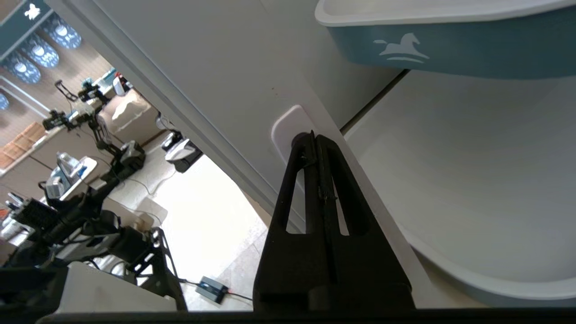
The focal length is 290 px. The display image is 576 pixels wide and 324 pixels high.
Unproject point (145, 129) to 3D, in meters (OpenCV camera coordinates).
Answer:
(-1.979, -0.461, 4.096)

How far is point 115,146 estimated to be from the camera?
402.1cm

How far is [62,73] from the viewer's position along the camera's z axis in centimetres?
374.1

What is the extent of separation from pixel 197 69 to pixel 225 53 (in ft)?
0.05

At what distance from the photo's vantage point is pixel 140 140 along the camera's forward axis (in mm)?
4163

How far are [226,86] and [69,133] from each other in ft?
15.20

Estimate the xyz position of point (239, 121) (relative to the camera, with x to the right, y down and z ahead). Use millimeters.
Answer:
(-24, -20, 146)

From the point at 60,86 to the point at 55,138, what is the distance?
2.188 feet

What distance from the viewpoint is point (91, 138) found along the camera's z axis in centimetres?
391.9

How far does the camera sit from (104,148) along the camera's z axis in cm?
393.2

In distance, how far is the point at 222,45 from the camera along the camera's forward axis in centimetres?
13.1

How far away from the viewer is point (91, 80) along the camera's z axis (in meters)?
3.81

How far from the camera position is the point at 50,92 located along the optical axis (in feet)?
12.28

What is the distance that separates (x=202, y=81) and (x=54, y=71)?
15.521 feet

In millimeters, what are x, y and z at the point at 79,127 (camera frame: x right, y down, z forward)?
(-2723, -461, 3830)

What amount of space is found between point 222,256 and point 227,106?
202.9 cm

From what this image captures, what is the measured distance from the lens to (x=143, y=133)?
162.55 inches
